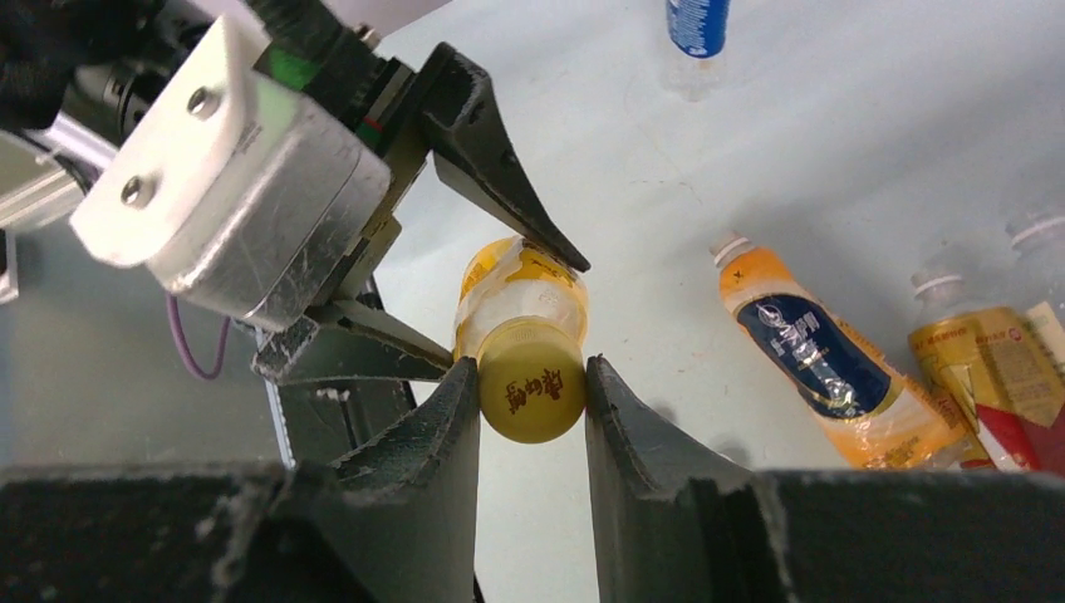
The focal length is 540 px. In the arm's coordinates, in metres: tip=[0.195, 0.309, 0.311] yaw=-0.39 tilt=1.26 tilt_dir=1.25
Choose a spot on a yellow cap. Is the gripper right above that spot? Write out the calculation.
Yellow cap: pixel (533, 400)
Where the gripper would land: (534, 367)
Error right in the picture ≈ 0.003 m
Error up in the picture ≈ -0.013 m
Picture right, in the arm's axes = (cos(yaw), sin(yaw)) = (cos(-0.39), sin(-0.39)) = (0.925, -0.380)
Picture up, in the arm's axes = (-sin(yaw), cos(yaw)) = (0.380, 0.925)
Move = error right × picture right + error up × picture up = 0.003 × (0.925, -0.380) + (-0.013) × (0.380, 0.925) = (-0.002, -0.013) m
New position = tip + move = (0.195, 0.309) + (-0.002, -0.013) = (0.193, 0.296) m
Distance to move = √((-0.002)² + (-0.013)²) = 0.013 m
Lined up (within 0.02 m)? 0.013 < 0.02, so yes
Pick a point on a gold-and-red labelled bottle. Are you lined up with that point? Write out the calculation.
Gold-and-red labelled bottle: pixel (992, 378)
Where the gripper would land: (534, 367)
Error right in the picture ≈ 0.236 m
Error up in the picture ≈ 0.038 m (measured parallel to the ground, though from here the point appears below the landing spot)
Picture right, in the arm's axes = (cos(yaw), sin(yaw)) = (cos(-0.39), sin(-0.39)) = (0.925, -0.380)
Picture up, in the arm's axes = (-sin(yaw), cos(yaw)) = (0.380, 0.925)
Move = error right × picture right + error up × picture up = 0.236 × (0.925, -0.380) + 0.038 × (0.380, 0.925) = (0.233, -0.055) m
New position = tip + move = (0.195, 0.309) + (0.233, -0.055) = (0.428, 0.254) m
Distance to move = √(0.233² + (-0.055)²) = 0.239 m
Lined up (within 0.02 m)? 0.239 ≥ 0.02, so no
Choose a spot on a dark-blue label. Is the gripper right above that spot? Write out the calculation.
Dark-blue label: pixel (809, 358)
Where the gripper would land: (534, 367)
Error right in the picture ≈ 0.134 m
Error up in the picture ≈ 0.061 m
Picture right, in the arm's axes = (cos(yaw), sin(yaw)) = (cos(-0.39), sin(-0.39)) = (0.925, -0.380)
Picture up, in the arm's axes = (-sin(yaw), cos(yaw)) = (0.380, 0.925)
Move = error right × picture right + error up × picture up = 0.134 × (0.925, -0.380) + 0.061 × (0.380, 0.925) = (0.147, 0.006) m
New position = tip + move = (0.195, 0.309) + (0.147, 0.006) = (0.342, 0.315) m
Distance to move = √(0.147² + 0.006²) = 0.147 m
Lined up (within 0.02 m)? 0.147 ≥ 0.02, so no
